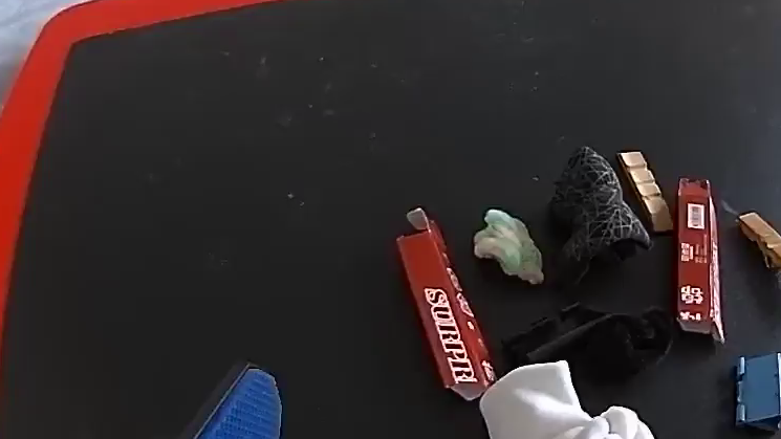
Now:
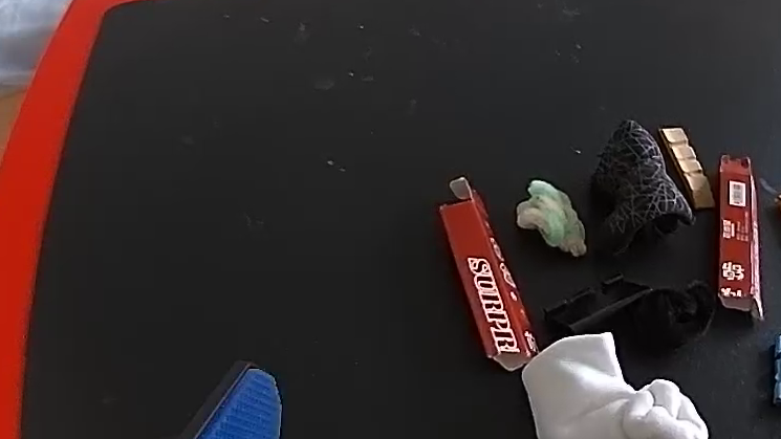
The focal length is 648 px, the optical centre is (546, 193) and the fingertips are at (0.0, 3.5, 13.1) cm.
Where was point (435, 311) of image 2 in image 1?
[396, 341]
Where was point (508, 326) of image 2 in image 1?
[466, 356]
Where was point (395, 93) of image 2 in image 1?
[355, 125]
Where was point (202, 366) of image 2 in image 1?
[175, 392]
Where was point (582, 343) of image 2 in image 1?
[538, 372]
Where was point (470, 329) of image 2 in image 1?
[427, 360]
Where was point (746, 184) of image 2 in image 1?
[705, 206]
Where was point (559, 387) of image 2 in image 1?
[517, 416]
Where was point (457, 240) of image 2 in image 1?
[414, 271]
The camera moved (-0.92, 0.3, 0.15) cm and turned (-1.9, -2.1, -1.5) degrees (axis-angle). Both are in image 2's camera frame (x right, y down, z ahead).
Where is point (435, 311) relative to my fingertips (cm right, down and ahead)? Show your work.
Match in image 1: (396, 341)
Lens distortion: too large to triangulate
Depth ≈ 26.7 cm
Right of the camera ≈ -4.7 cm
Down from the camera ≈ 5.0 cm
Offset = (right, down, depth) − fingertips = (-4.7, 5.0, 26.7) − (0.0, 3.5, 13.1) = (-4.7, 1.5, 13.6) cm
Would the fingertips close on that exact spot? no
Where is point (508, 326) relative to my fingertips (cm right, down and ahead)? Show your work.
Match in image 1: (466, 356)
Lens distortion: too large to triangulate
Depth ≈ 25.0 cm
Right of the camera = (x − centre x) × depth / focal length = (508 − 546) × 25.0 / 648 = -1.5 cm
Down from the camera = (y − centre y) × depth / focal length = (326 − 193) × 25.0 / 648 = 5.1 cm
Offset = (right, down, depth) − fingertips = (-1.5, 5.1, 25.0) − (0.0, 3.5, 13.1) = (-1.5, 1.6, 11.9) cm
Would the fingertips close on that exact spot? no
